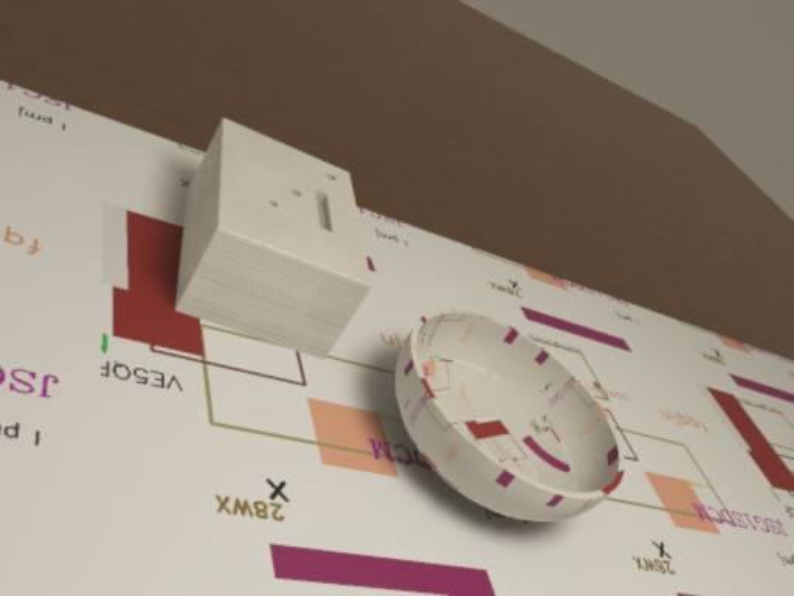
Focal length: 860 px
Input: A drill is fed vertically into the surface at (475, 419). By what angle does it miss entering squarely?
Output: about 0 degrees
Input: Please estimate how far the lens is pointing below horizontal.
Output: about 28 degrees
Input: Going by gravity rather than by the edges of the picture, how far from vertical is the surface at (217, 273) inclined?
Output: about 0 degrees
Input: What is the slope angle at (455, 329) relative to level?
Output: about 81 degrees
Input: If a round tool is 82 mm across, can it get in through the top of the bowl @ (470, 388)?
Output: yes
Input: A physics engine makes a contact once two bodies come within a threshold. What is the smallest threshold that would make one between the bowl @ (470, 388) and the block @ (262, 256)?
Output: about 36 mm
